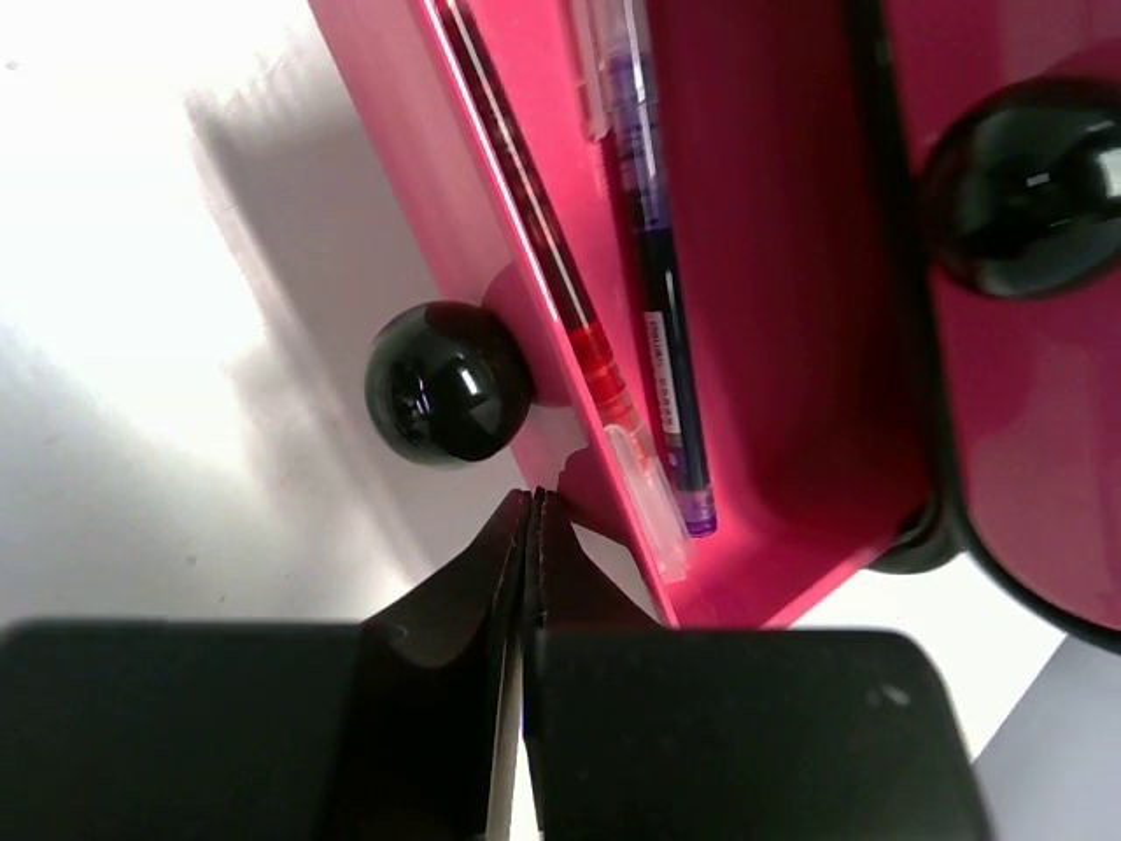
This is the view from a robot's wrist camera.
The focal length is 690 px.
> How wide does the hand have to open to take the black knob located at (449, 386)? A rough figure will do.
29 mm
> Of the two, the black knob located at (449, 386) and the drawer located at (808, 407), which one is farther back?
the drawer
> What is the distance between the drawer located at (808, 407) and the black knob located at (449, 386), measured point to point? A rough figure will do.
108 mm
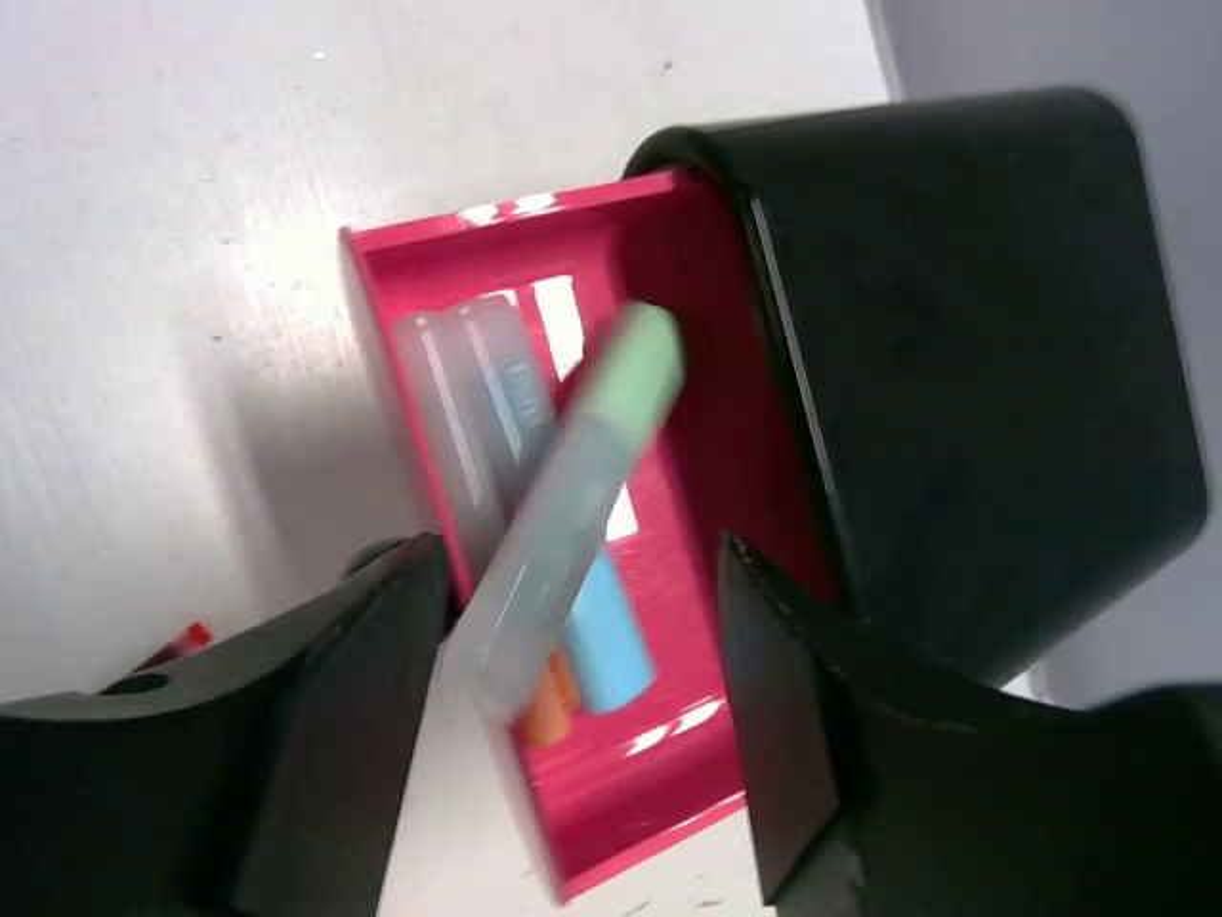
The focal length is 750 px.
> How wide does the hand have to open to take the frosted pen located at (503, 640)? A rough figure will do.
20 mm
